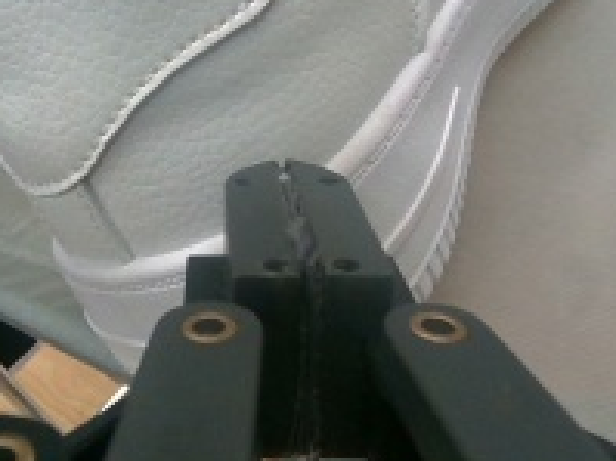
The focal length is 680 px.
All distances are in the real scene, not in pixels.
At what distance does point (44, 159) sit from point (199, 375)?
0.08 metres

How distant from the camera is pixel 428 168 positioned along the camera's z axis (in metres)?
0.17

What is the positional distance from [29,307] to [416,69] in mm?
136

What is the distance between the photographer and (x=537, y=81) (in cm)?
21.5

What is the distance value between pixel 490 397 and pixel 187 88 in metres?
0.08

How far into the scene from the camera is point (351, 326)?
0.08 m

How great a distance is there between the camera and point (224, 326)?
73 millimetres

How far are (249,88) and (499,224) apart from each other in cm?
9.3

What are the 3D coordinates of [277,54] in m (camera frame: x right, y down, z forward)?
(-0.006, -0.034, 0.126)

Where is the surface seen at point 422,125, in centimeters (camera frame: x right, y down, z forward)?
(2.7, -2.5, 16.4)

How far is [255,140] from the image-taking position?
0.13m

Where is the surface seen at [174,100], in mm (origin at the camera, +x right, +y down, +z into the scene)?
(-25, -24, 120)

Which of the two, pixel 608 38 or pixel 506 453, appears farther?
pixel 608 38

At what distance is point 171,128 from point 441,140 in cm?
7.5

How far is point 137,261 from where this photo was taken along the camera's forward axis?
5.74 inches

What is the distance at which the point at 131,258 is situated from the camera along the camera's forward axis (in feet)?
0.48

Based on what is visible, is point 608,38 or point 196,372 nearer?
point 196,372

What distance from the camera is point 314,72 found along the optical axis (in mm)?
135

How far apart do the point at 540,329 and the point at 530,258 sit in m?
0.02

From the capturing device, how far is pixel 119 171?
12.7 cm
